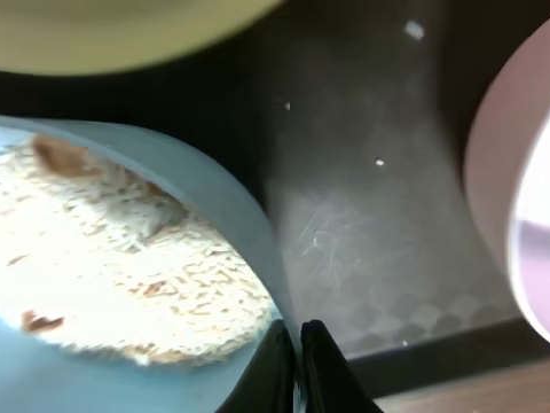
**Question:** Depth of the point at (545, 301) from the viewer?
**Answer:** 11.0 centimetres

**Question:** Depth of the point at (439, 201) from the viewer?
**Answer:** 13.2 centimetres

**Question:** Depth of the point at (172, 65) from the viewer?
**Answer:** 11.0 centimetres

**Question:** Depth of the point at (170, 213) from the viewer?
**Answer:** 12.0 centimetres

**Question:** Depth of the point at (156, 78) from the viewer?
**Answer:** 11.1 centimetres

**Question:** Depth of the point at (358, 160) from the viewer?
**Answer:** 12.4 centimetres

